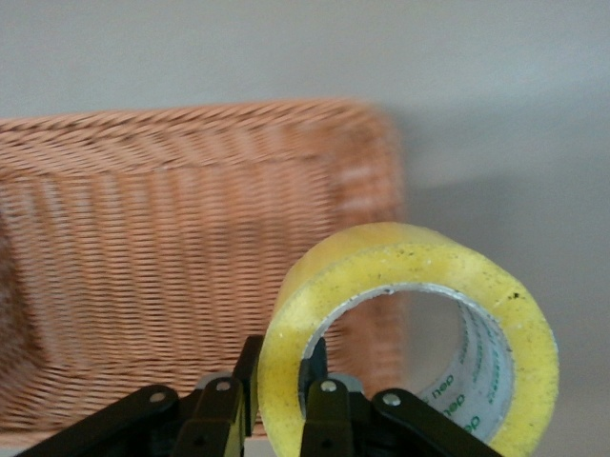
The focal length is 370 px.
### distance from the surface at (x=392, y=89) to the surface at (x=473, y=126)? A rough figure will do.
Around 7 cm, point to point.

### checking depth order, the surface at (x=304, y=326) or the surface at (x=429, y=396) nearer the camera?
The surface at (x=304, y=326), it seems.

### Between the surface at (x=473, y=126) and the surface at (x=5, y=139), which is at greater depth?
Farther: the surface at (x=473, y=126)

### What's the camera depth reading for the surface at (x=63, y=350)? A rough figure will do.
I'd say 33 cm.

